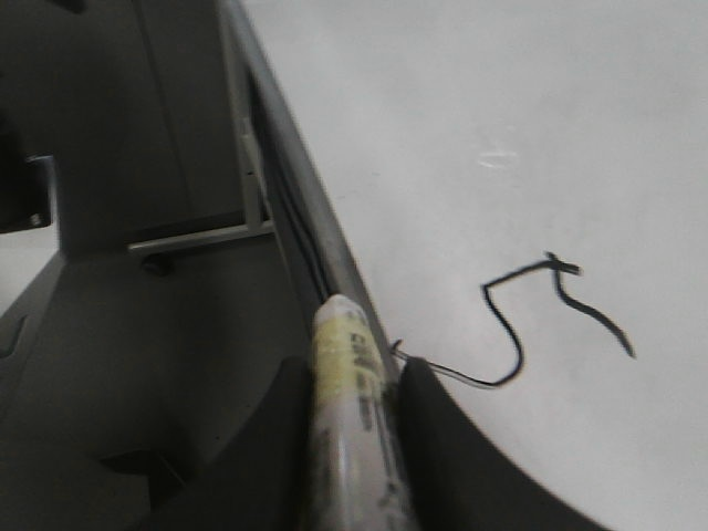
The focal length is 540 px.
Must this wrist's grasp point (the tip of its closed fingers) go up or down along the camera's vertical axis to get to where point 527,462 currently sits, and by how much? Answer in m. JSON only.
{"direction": "down", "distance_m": 0.069}

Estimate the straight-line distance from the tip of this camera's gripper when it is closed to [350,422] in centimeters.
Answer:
3.0

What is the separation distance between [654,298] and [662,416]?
5.1 cm

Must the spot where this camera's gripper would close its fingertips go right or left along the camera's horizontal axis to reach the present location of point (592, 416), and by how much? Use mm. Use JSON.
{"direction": "right", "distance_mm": 106}

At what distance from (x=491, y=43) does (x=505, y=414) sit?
21.9cm

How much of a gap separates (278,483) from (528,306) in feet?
0.76

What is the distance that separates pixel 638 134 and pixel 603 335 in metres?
0.10

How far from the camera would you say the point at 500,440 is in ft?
0.89

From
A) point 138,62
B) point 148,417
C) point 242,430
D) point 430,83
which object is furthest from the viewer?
point 148,417

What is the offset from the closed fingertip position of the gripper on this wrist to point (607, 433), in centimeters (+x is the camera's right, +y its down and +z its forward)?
(11.0, 4.8, 12.6)

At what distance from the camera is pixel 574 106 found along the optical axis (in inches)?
11.47

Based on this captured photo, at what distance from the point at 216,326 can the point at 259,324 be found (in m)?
0.11

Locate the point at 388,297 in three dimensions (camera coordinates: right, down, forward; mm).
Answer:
(19, 27, 336)

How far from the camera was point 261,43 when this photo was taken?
19.48 inches

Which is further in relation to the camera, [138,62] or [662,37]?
[138,62]

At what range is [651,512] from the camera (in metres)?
0.23

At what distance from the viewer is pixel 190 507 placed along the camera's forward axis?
6.5cm

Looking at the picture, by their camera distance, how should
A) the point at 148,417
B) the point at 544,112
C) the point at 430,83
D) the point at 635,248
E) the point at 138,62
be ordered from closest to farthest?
the point at 635,248, the point at 544,112, the point at 430,83, the point at 138,62, the point at 148,417

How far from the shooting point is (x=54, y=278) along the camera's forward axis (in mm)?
479

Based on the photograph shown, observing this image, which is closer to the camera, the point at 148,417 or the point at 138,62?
the point at 138,62

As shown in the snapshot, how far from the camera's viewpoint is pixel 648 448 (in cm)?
23.2

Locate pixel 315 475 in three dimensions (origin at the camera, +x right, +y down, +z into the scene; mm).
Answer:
(-6, 30, 73)

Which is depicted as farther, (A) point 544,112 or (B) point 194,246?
(B) point 194,246

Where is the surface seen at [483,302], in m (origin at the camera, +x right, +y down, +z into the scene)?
(0.068, 0.027, 0.296)

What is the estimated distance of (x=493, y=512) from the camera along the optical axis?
64mm

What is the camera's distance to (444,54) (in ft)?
1.18

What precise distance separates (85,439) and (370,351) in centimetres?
126.8
